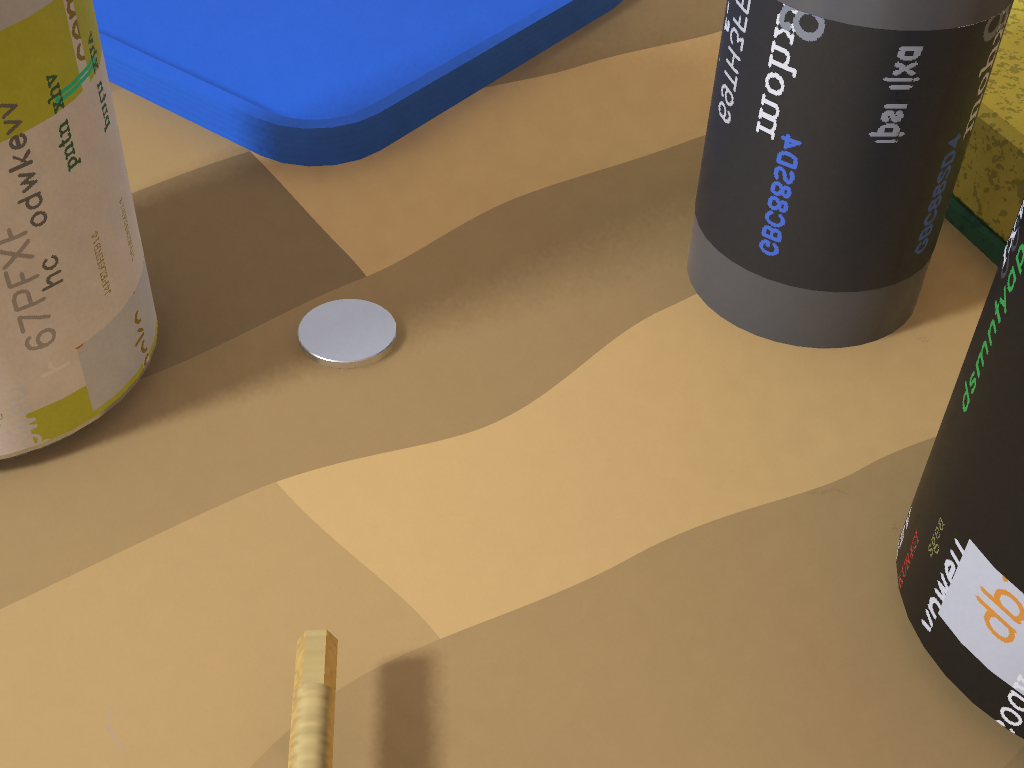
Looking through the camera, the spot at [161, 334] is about 25.9 cm away.
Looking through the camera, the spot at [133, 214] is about 23.4 cm away.
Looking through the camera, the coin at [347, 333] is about 25.8 cm away.
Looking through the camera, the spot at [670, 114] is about 33.3 cm away.
